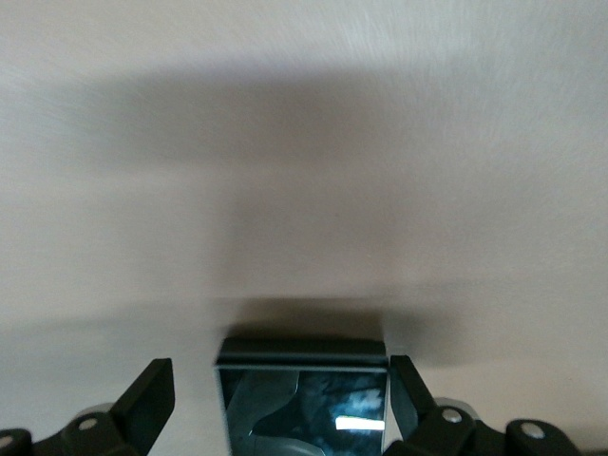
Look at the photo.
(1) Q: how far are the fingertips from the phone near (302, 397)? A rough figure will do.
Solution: Estimated at 2 centimeters.
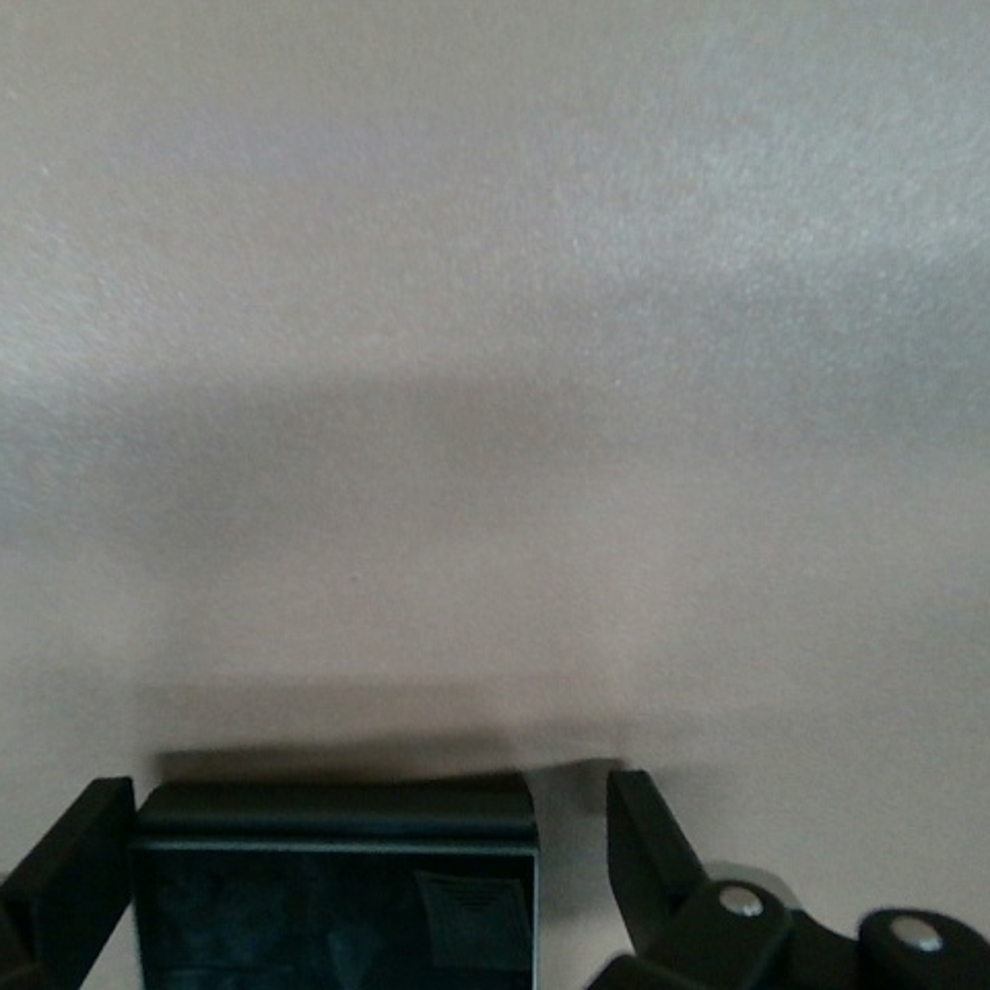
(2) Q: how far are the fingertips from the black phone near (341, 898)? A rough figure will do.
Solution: Estimated at 3 centimeters.
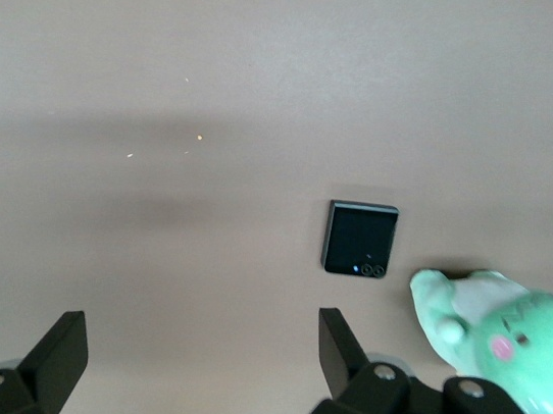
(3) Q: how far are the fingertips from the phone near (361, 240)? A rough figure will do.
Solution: Estimated at 31 centimeters.
